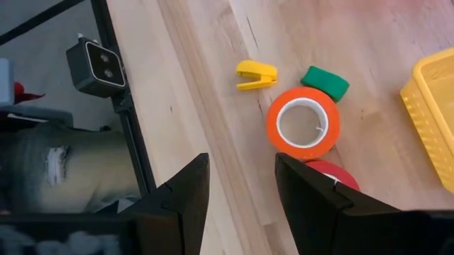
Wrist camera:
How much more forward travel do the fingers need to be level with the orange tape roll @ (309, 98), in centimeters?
About 9.6 centimeters.
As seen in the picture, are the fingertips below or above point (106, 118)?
Below.
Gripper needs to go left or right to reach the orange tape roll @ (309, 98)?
Right.
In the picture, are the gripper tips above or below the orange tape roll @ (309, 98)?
Below.
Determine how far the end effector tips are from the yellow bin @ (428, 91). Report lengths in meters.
About 0.132 meters.
